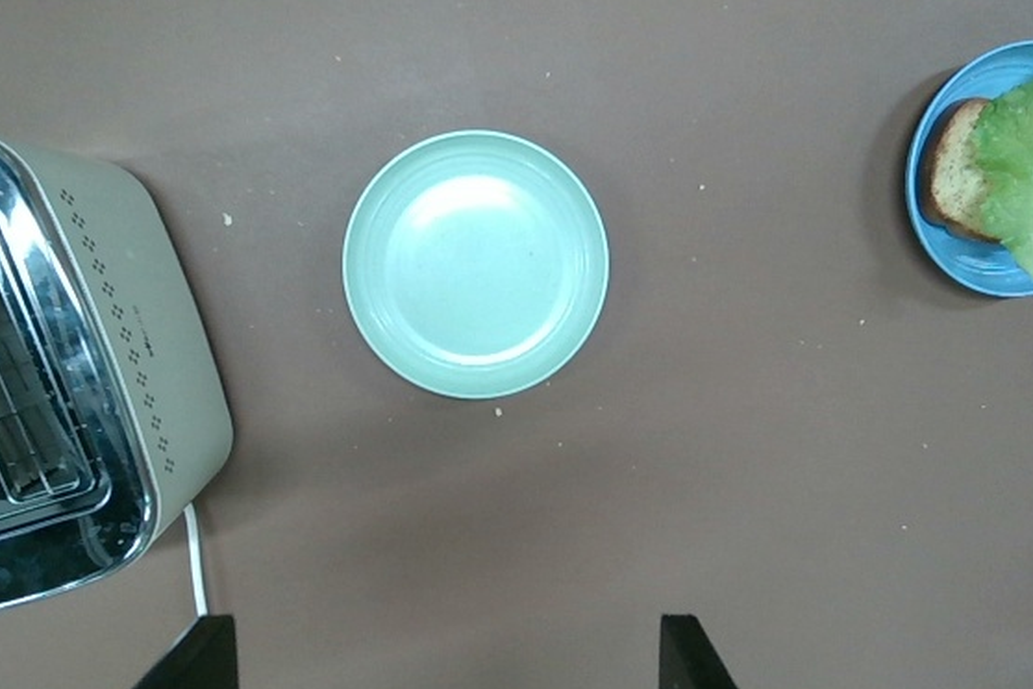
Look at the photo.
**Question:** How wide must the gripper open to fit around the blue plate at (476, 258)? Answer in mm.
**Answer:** approximately 198 mm

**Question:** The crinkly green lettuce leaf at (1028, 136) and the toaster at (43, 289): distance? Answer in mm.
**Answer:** approximately 668 mm

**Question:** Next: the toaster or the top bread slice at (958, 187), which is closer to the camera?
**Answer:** the toaster

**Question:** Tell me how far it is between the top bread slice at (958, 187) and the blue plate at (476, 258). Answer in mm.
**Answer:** approximately 384 mm

